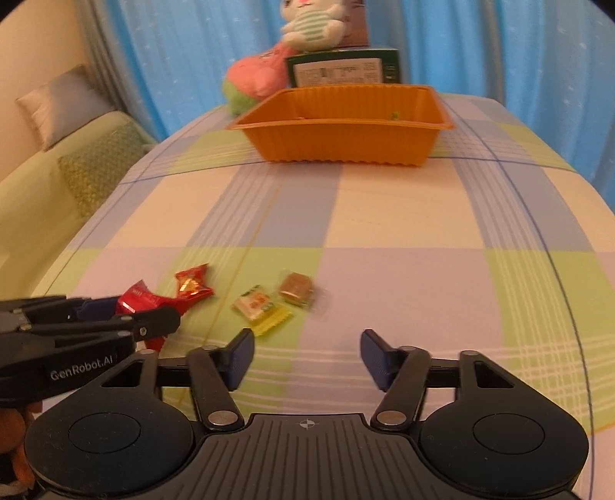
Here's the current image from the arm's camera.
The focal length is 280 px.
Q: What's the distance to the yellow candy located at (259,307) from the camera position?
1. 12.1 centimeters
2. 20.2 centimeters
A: 2
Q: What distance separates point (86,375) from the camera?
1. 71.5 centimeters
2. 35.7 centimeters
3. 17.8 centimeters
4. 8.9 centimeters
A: 4
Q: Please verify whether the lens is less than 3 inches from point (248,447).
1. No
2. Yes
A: 2
